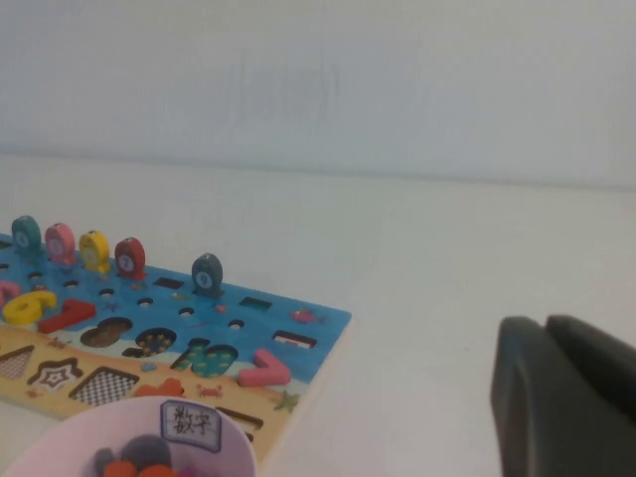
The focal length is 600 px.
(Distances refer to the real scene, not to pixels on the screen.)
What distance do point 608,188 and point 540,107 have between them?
0.462ft

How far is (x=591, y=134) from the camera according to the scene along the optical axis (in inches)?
29.08

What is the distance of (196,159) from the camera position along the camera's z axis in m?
0.843

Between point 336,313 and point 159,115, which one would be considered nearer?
point 336,313

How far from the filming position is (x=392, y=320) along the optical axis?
0.490 meters

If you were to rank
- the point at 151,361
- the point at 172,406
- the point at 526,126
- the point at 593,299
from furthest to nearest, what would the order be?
the point at 526,126 → the point at 593,299 → the point at 151,361 → the point at 172,406

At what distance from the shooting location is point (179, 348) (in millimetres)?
441

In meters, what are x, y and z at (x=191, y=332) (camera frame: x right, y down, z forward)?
(-0.091, 0.067, 0.460)

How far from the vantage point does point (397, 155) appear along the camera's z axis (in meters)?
0.791

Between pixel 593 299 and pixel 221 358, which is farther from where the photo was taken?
pixel 593 299

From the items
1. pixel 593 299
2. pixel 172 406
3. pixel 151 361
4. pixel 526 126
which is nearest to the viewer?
pixel 172 406

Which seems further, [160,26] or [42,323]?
[160,26]

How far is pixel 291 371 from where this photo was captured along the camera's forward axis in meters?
0.421

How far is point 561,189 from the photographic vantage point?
78.5 cm

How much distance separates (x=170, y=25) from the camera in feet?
2.499

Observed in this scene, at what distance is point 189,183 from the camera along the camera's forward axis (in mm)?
769

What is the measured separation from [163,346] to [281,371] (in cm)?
9.4

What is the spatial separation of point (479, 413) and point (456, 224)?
0.315 meters

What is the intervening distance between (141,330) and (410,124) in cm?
45.7

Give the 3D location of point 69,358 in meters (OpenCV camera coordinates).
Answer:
(-0.170, 0.080, 0.428)

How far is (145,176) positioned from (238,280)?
311mm

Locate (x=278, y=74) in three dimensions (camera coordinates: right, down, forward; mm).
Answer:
(-40, -219, 767)

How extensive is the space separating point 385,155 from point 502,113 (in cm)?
15.2
